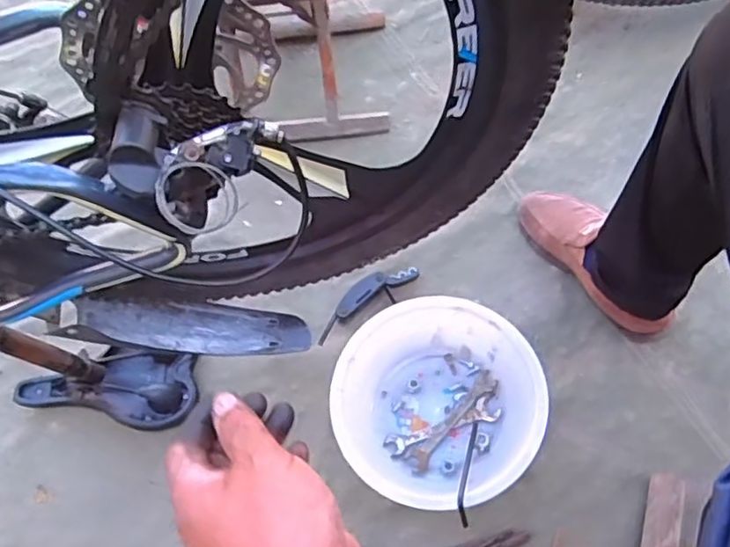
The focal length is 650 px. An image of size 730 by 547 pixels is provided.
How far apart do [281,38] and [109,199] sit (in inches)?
28.63

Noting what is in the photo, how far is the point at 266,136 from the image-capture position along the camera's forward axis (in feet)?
1.234

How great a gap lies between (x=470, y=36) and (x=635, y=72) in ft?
2.363

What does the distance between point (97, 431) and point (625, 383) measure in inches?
27.46

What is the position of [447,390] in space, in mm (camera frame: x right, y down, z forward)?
(108, 152, 847)

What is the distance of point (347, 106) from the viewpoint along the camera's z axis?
3.493 ft

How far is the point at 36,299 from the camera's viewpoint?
0.560 metres

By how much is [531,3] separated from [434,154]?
0.160 meters

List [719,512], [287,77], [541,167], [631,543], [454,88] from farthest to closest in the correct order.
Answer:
[287,77] → [541,167] → [631,543] → [454,88] → [719,512]

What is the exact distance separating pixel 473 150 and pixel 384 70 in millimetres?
676

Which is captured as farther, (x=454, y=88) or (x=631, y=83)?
(x=631, y=83)

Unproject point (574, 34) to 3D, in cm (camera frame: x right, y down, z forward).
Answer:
(34.3, -39.2, 106.4)

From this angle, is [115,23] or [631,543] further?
[631,543]

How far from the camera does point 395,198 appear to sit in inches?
23.08

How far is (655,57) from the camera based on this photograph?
3.382ft

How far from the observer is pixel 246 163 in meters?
0.381

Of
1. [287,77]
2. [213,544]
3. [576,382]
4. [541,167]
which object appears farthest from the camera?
[287,77]

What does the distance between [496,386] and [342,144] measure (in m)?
0.452

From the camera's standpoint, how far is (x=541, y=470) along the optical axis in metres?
0.807

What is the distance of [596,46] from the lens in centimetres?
105.4

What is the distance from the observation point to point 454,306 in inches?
31.96

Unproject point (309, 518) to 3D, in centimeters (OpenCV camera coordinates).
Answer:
(-2.6, 11.5, 30.4)

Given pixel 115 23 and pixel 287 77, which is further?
pixel 287 77
